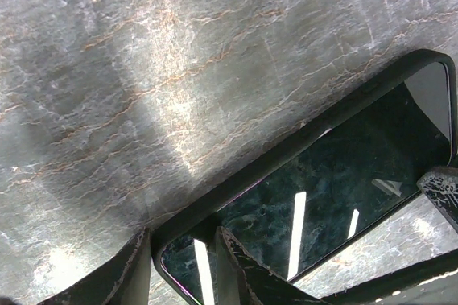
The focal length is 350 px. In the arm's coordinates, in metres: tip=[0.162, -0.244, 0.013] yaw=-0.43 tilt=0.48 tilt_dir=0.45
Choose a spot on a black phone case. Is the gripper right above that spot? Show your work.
Black phone case: at (418, 59)
Spot straight below the gripper: (184, 236)
Gap right in the image ≈ 0.102 m
Gap up in the image ≈ 0.069 m
Image right, in the arm's axes = (cos(yaw), sin(yaw)) = (cos(-0.43), sin(-0.43)) = (0.909, -0.417)
Image up, in the arm's axes = (-sin(yaw), cos(yaw)) = (0.417, 0.909)
Move = gap right × image right + gap up × image up = 0.102 × (0.909, -0.417) + 0.069 × (0.417, 0.909) = (0.121, 0.020) m
New position = tip + move = (0.162, -0.244) + (0.121, 0.020) = (0.283, -0.224) m
Length of the move = √(0.121² + 0.020²) = 0.123 m
Lined up (within 0.02 m)? 0.123 ≥ 0.02, so no
